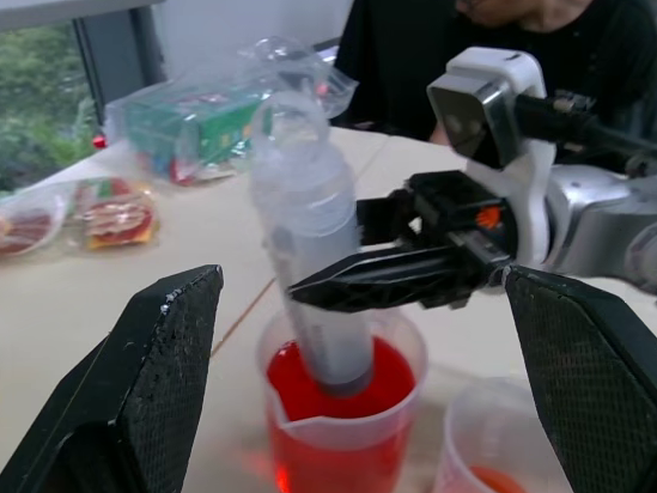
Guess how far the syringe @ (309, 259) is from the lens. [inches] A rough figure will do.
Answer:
8 inches.
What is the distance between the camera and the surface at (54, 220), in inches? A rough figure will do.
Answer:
18 inches.
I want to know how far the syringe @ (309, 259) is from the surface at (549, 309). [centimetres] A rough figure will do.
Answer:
12 centimetres.
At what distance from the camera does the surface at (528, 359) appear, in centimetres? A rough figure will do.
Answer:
10 centimetres.
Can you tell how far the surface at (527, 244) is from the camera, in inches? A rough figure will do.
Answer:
9 inches.
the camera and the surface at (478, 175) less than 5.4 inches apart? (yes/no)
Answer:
No.
